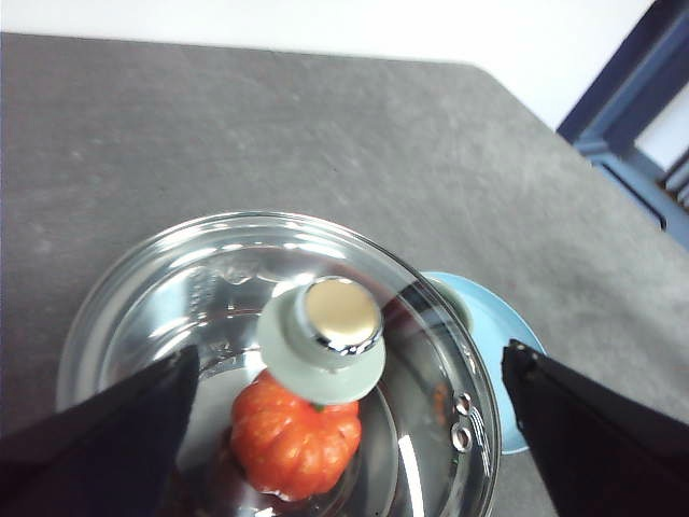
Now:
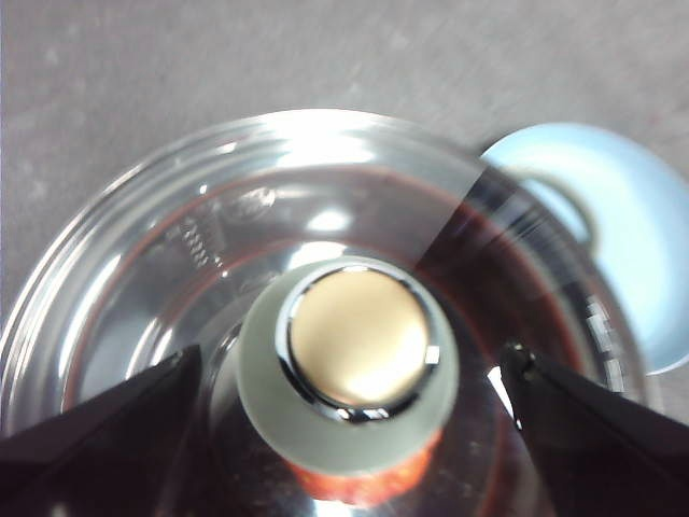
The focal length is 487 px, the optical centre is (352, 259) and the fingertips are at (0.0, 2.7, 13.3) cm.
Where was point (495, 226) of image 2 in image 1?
[418, 324]
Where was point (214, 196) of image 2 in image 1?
[227, 255]
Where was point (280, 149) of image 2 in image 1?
[279, 234]
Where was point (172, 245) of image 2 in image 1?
[185, 284]
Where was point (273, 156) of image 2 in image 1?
[274, 237]
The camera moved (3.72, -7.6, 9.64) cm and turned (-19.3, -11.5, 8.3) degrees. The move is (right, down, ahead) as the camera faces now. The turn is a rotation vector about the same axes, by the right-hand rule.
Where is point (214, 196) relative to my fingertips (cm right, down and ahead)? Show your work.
Same point in image 1: (227, 255)
Lens distortion: small
Without the rotation = (227, 255) rotated by (19.3, 11.5, -8.3) degrees = (312, 99)
Disparity in x = 312 - 214 = 98 px
Pixels from centre = 312 - 352 = -40 px
Depth = (focal length · move right - pixels from centre · move ahead) / disparity = (487 · 3.72 - (-40) · 9.64) / 98 = (1811.64 - (-385.6)) / 98 = 2197.24 / 98 = 22.4 cm
Right of the camera = (x - centre x) · depth / focal length = (214 - 352) · 22.4 / 487 = -6.3 cm
Down from the camera = (y - centre y) · depth / focal length = (196 - 259) · 22.4 / 487 = -2.9 cm
Offset = (right, down, depth) - fingertips = (-6.3, -2.9, 22.4) - (0.0, 2.7, 13.3) = (-6.3, -5.6, 9.1) cm
Between the fingers? no
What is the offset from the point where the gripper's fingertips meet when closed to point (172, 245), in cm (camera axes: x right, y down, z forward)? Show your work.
Same point in image 1: (185, 284)
Lens distortion: small
Without the rotation = (185, 284) rotated by (19.3, 11.5, -8.3) degrees = (279, 136)
Disparity in y = 136 - 245 = -109 px
Pixels from centre = 136 - 259 = -123 px
Depth = (focal length · move down - pixels from centre · move ahead) / disparity = (487 · (-7.6) - (-123) · 9.64) / (-109) = (-3701.2 - (-1185.72)) / (-109) = -2515.48 / (-109) = 23.1 cm
Right of the camera = (x - centre x) · depth / focal length = (172 - 352) · 23.1 / 487 = -8.5 cm
Down from the camera = (y - centre y) · depth / focal length = (245 - 259) · 23.1 / 487 = -0.7 cm
Offset = (right, down, depth) - fingertips = (-8.5, -0.7, 23.1) - (0.0, 2.7, 13.3) = (-8.5, -3.4, 9.8) cm
Between the fingers? no
